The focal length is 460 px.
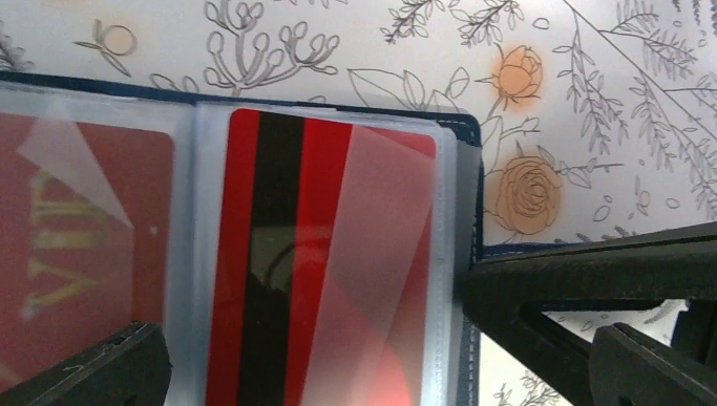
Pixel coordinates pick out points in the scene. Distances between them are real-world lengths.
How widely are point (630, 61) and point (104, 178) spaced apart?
0.177m

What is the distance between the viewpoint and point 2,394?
66mm

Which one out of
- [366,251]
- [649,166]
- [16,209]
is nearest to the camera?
[16,209]

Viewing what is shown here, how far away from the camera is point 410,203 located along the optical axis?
0.383ft

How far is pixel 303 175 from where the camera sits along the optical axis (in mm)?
107

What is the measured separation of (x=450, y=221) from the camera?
4.92 inches

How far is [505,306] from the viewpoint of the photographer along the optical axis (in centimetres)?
12.0

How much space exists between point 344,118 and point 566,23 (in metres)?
0.090

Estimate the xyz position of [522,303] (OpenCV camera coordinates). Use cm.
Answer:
(4.2, 2.6, 11.7)

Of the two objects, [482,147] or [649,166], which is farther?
[649,166]

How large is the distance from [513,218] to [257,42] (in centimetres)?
9.5

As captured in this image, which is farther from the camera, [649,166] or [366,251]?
[649,166]

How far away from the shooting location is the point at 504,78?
0.144 m

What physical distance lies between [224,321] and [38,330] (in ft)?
0.116

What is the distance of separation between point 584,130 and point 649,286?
7.3 centimetres

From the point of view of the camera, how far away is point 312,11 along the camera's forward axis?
12.0 cm

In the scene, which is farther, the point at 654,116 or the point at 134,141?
the point at 654,116

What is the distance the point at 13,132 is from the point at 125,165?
20mm

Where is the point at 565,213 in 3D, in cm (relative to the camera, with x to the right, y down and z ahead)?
(7.2, 0.4, 15.5)

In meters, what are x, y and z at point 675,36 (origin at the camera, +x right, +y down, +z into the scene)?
(0.126, -0.066, 0.173)

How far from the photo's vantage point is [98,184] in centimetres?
9.5

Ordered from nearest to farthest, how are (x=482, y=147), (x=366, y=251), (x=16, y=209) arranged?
(x=16, y=209) → (x=366, y=251) → (x=482, y=147)

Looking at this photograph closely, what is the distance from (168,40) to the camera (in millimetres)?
108
